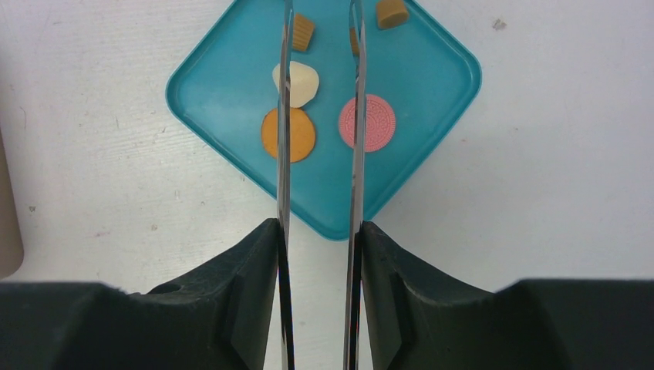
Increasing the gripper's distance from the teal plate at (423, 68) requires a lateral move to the left.
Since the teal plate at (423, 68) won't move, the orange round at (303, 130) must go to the right in the image to meet it.
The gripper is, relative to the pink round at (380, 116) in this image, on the left.
